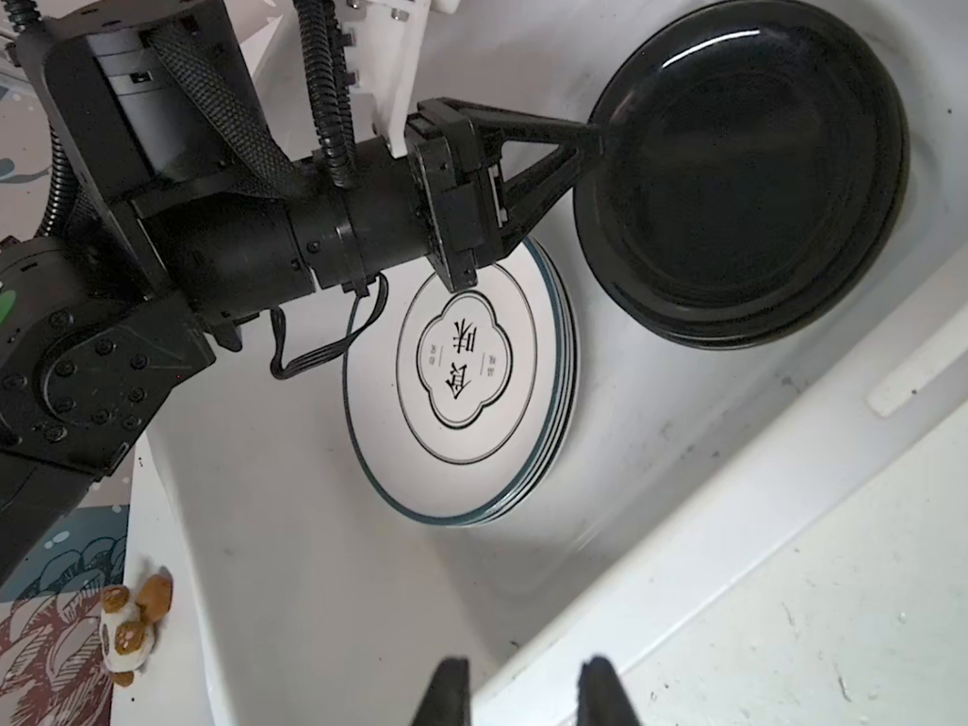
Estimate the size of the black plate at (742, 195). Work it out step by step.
True span ≈ 15.1 cm
Edges: (628, 59), (853, 285)
Span in the image = sqrt((853 - 628)^2 + (285 - 59)^2) = 319 px
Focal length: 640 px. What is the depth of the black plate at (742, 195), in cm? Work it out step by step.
Distance = focal length * true span / span in the image = 640 * 15.1 / 319 = 30.3 cm
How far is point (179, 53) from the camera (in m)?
0.217
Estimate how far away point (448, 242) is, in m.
0.273
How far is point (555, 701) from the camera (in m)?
0.183
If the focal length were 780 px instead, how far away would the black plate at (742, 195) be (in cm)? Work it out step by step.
Distance = focal length * true span / span in the image = 780 * 15.1 / 319 = 36.9 cm
